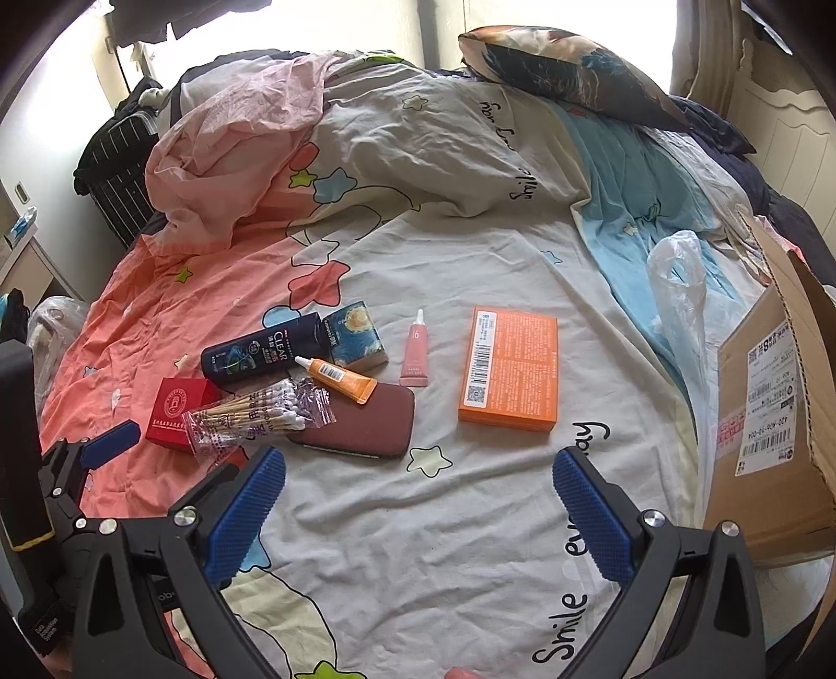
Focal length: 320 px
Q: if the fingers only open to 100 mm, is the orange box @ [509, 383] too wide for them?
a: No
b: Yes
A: a
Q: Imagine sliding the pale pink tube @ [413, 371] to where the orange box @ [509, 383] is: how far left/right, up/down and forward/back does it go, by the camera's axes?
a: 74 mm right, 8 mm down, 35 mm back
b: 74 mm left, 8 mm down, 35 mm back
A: a
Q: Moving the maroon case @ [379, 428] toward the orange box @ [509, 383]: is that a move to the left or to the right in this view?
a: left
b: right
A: b
